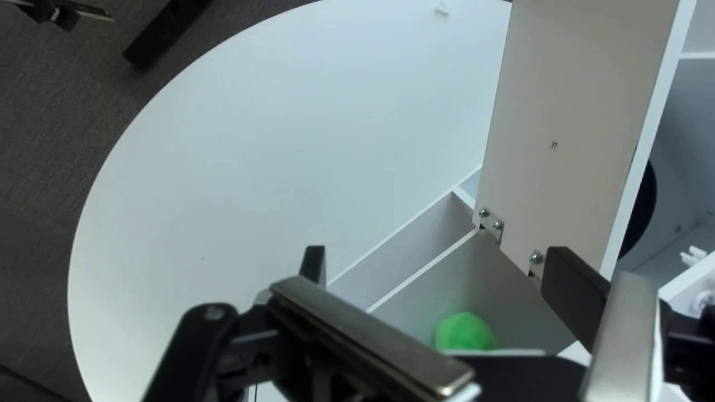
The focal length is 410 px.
Pixel (123,248) lies at roughly 589 millimetres from the camera.
From pixel (93,348) to pixel (303,238) it is 376 millimetres.
Going straight from pixel (123,248) to pixel (480,108) covers 546 millimetres.
Of pixel (152,80) and pixel (93,348), the more distant from the viewpoint is pixel (152,80).
Comparing how far pixel (232,180) and pixel (471,371) are from the camera, the nearer is pixel (471,371).
